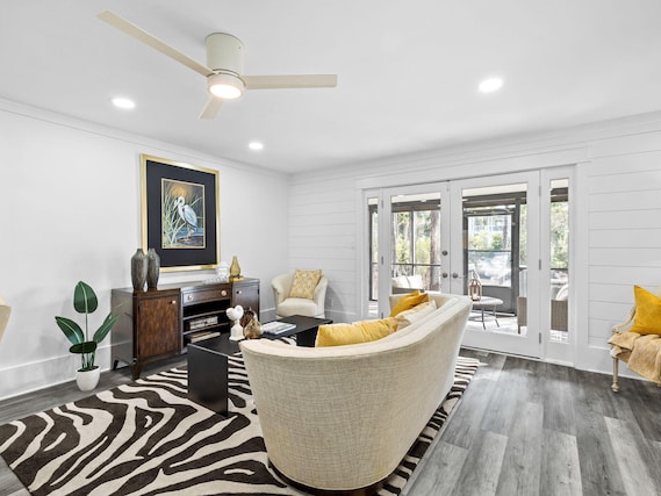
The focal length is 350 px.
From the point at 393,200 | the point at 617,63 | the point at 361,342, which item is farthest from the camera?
the point at 393,200

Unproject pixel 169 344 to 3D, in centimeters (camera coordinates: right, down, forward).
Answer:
(-159, 95, 341)

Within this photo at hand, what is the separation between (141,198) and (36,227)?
0.97 m

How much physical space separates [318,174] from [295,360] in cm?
427

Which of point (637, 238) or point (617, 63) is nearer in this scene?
point (617, 63)

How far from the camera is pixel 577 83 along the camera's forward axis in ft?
8.73

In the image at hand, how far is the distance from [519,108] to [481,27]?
1412mm

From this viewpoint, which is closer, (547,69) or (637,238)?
(547,69)

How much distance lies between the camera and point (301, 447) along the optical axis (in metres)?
1.64

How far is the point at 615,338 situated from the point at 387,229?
2.66m

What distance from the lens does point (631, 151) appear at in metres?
3.32

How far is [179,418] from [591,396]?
126 inches

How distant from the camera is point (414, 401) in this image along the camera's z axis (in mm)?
1800

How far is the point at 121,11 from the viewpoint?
5.92ft

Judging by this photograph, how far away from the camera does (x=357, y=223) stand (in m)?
5.05

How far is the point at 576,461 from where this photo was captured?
6.69 feet

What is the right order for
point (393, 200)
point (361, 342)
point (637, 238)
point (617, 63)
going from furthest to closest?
point (393, 200)
point (637, 238)
point (617, 63)
point (361, 342)

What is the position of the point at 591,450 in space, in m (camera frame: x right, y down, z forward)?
(1.58, 1.22, 2.15)

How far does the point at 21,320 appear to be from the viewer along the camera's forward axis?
292 centimetres

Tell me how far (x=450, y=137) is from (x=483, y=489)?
10.8 ft

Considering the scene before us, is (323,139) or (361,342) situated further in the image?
(323,139)

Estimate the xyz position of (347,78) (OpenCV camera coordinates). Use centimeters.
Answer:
(12, -122, 254)

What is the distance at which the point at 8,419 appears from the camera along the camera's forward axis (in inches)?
96.5
